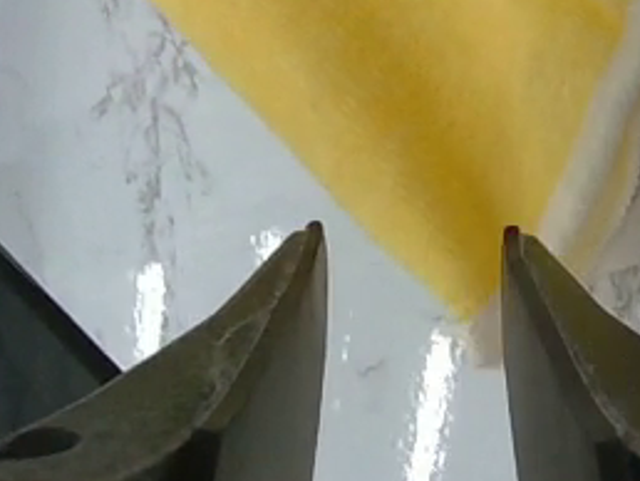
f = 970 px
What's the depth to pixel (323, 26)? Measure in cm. 20.0
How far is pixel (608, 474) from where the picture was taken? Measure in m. 0.065
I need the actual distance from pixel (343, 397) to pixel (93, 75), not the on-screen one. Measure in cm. 15.2
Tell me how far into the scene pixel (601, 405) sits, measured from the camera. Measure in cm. 8.2
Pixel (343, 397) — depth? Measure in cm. 27.5
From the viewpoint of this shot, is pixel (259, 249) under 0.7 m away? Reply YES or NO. YES
